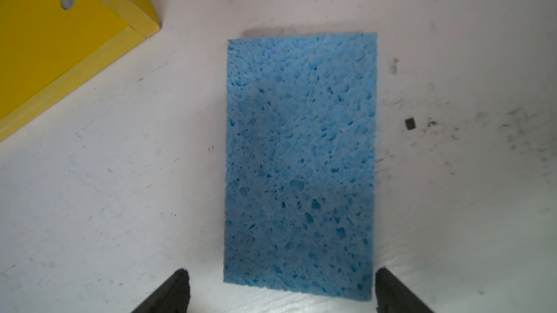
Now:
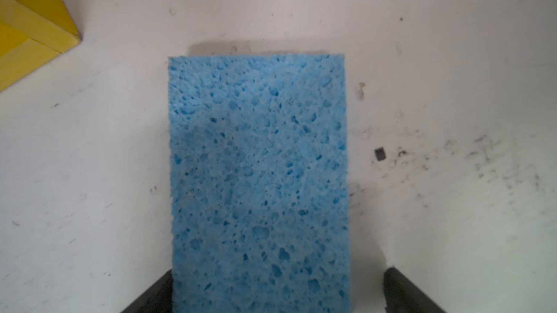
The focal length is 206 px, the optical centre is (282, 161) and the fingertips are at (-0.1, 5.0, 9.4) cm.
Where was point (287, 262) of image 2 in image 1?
[319, 211]
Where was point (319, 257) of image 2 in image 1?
[347, 209]
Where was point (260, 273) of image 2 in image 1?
[295, 218]
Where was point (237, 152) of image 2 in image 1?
[279, 117]
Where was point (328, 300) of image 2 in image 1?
[353, 246]
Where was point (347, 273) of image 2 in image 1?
[371, 224]
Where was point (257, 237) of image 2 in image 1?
[294, 189]
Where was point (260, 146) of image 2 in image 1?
[299, 112]
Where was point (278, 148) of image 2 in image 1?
[314, 114]
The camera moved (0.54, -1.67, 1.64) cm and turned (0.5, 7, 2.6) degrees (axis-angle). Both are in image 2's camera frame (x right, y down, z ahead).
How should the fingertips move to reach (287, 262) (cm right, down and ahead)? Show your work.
Match in image 1: (319, 211)
Lens distortion: small
Corrected for the turn = (319, 211) rotated by (-0.5, -7, -2.6) degrees = (296, 211)
Disparity in y = 211 - 262 = -51 px
Pixels from centre = 211 - 161 = 50 px
Depth = (focal length * move down - pixels from centre * move ahead) / disparity = (206 * (-1.67) - 50 * 1.64) / (-51) = (-344.02 - 82) / (-51) = -426.02 / (-51) = 8.4 cm
Right of the camera ~ 0.2 cm
Down from the camera ~ 3.8 cm
From the fingertips = (right, down, depth) - fingertips = (0.2, 3.8, 8.4) - (-0.1, 5.0, 9.4) = (0.3, -1.2, -1.0) cm
Between the fingers? maybe
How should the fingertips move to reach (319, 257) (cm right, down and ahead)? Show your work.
Match in image 1: (347, 209)
Lens distortion: small
Corrected for the turn = (347, 209) rotated by (-0.5, -7, -2.6) degrees = (322, 207)
Disparity in y = 207 - 257 = -50 px
Pixels from centre = 207 - 161 = 46 px
Depth = (focal length * move down - pixels from centre * move ahead) / disparity = (206 * (-1.67) - 46 * 1.64) / (-50) = (-344.02 - 75.44) / (-50) = -419.46 / (-50) = 8.4 cm
Right of the camera ~ 1.5 cm
Down from the camera ~ 3.7 cm
From the fingertips = (right, down, depth) - fingertips = (1.5, 3.7, 8.4) - (-0.1, 5.0, 9.4) = (1.6, -1.3, -1.0) cm
Between the fingers? maybe
